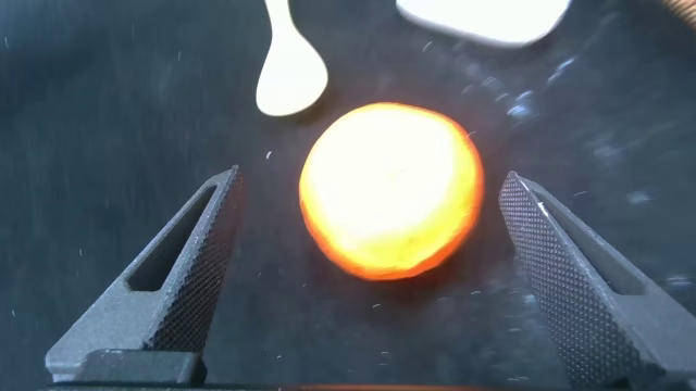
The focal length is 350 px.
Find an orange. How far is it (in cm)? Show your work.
Position in the image: (393, 177)
Endpoints: (299, 191), (482, 191)
Size in the image = 482 - 299 = 183 px
Physical size ~ 7.1 cm
Depth = focal length * physical size / size in the image = 350 * 7.1 / 183 = 13.6 cm
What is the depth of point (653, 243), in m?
0.15
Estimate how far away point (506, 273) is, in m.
0.16
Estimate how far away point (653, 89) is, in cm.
17.2
